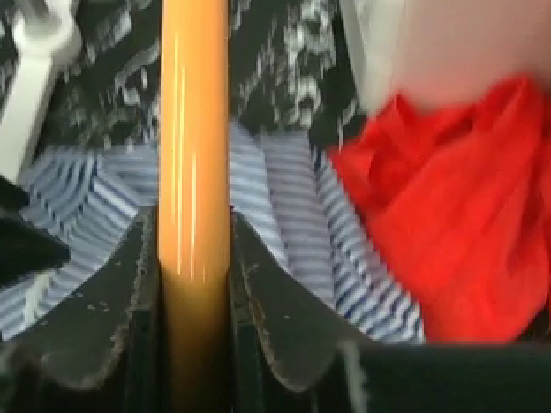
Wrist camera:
From this vantage point, how far off is the spot at pixel (371, 187)?
A. 2.3 inches B. 4.8 inches C. 9.8 inches D. 20.2 inches
D
Is the spot at pixel (177, 293) set back farther from the camera than the spot at pixel (389, 53)?
A. Yes B. No
B
What depth would a depth sensor at the camera report for the spot at pixel (424, 60)?
A. 19.3 inches B. 33.2 inches
A
Camera-to-spot at pixel (354, 159) range?
A. 20.5 inches B. 33.7 inches
A
I want to know how far the spot at pixel (541, 255) is from the camera.
A. 19.1 inches B. 9.1 inches C. 4.3 inches D. 2.1 inches
A
How far are the spot at pixel (541, 255) and the spot at pixel (389, 53) from each other?
A. 9.5 inches B. 13.7 inches C. 19.6 inches D. 6.6 inches
D
Range to the spot at pixel (500, 154)?
A. 30.2 inches B. 18.7 inches C. 48.8 inches D. 78.8 inches
B
